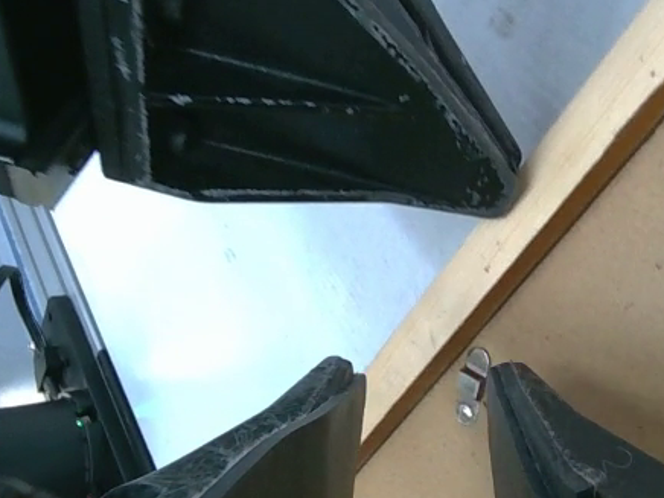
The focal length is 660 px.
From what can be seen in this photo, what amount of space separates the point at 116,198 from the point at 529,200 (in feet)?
0.979

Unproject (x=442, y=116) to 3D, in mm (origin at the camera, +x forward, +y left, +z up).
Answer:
(133, -23, 27)

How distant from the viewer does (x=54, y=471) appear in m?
0.377

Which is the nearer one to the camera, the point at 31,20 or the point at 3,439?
the point at 31,20

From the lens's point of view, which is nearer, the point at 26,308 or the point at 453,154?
the point at 453,154

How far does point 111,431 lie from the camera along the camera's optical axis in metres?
0.387

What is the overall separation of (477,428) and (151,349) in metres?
0.231

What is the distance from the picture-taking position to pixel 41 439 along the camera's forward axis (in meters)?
0.379

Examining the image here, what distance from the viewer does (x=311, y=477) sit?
3.82 inches

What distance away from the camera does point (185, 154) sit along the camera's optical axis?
0.144 m

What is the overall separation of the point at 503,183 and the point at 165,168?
0.071 metres

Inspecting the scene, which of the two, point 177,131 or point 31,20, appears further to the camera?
point 177,131

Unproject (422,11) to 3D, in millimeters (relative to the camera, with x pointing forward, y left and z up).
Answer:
(133, -18, 47)

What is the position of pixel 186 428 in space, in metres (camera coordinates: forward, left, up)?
(0.334, 0.070, -0.089)

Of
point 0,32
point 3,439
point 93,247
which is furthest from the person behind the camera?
point 93,247

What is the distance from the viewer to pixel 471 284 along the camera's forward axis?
0.536 feet

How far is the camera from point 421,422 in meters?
0.192

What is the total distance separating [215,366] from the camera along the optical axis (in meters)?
0.309

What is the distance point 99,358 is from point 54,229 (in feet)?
0.365

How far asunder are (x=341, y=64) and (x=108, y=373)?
1.069 feet

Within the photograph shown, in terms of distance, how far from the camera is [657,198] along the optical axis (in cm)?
13.4

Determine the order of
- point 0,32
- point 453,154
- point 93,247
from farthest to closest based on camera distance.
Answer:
point 93,247
point 453,154
point 0,32

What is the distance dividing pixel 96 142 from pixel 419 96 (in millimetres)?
63
